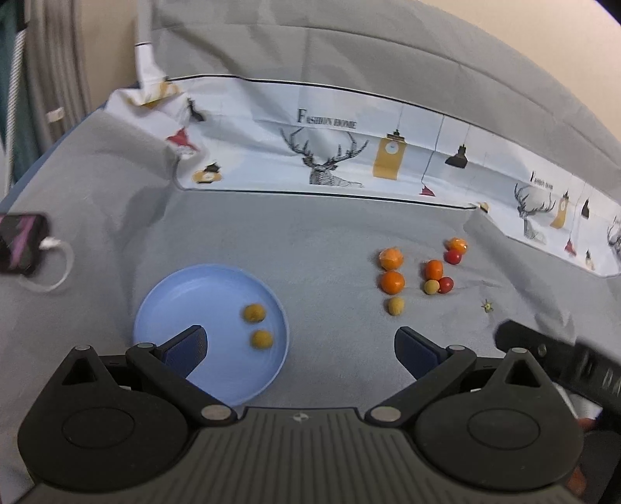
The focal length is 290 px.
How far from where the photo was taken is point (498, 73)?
1.422ft

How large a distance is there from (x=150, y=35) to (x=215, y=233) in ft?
1.285

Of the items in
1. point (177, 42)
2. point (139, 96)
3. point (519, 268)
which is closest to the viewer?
point (139, 96)

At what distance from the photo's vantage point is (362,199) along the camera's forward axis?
0.565 m

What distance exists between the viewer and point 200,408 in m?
0.061

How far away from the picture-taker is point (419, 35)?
1.362 ft

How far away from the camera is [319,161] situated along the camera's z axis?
2.028ft

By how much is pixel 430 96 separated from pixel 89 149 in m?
0.626

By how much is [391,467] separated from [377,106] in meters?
0.617

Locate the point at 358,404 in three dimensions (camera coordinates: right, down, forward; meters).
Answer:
(0.073, 0.189, 0.338)

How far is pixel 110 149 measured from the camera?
32.4 cm

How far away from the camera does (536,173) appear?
0.558 meters

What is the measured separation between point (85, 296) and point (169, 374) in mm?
283

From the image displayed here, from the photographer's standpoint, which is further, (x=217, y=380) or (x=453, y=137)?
(x=453, y=137)

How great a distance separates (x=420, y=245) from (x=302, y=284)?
0.832 feet

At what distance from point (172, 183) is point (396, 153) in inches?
18.56

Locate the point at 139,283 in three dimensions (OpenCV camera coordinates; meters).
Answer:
(-0.235, 0.034, 0.368)

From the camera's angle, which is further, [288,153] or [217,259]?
[288,153]

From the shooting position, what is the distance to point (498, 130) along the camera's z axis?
1.675 ft

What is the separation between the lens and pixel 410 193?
601 mm

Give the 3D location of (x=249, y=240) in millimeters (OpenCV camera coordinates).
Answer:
(-87, -30, 469)

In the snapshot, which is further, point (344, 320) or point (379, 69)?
point (379, 69)

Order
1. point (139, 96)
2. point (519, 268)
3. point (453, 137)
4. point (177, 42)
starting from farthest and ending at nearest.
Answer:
point (453, 137) > point (519, 268) > point (177, 42) > point (139, 96)
